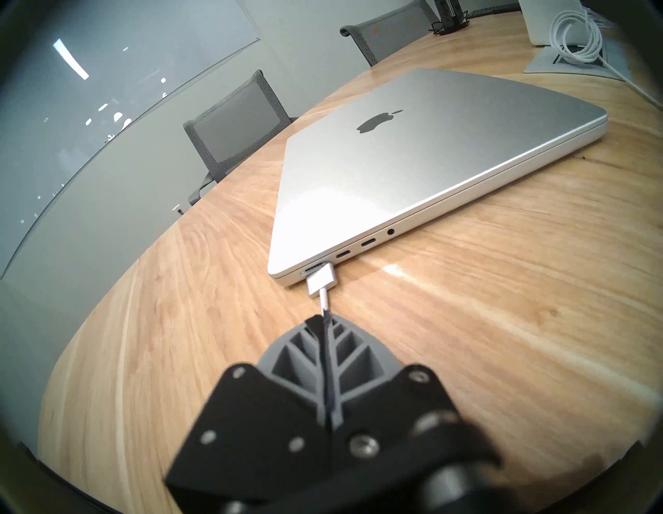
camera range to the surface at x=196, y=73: 1.737 meters
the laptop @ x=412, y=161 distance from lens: 0.160 meters
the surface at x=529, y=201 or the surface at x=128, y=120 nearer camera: the surface at x=529, y=201
